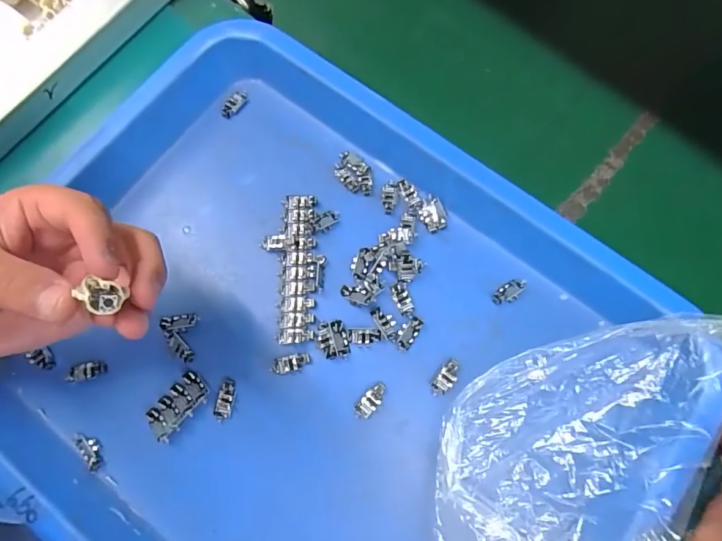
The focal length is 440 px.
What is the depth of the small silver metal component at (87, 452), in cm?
28.8
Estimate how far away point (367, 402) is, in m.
0.283
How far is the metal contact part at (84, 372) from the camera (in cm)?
29.9
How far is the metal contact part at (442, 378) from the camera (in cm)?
29.1
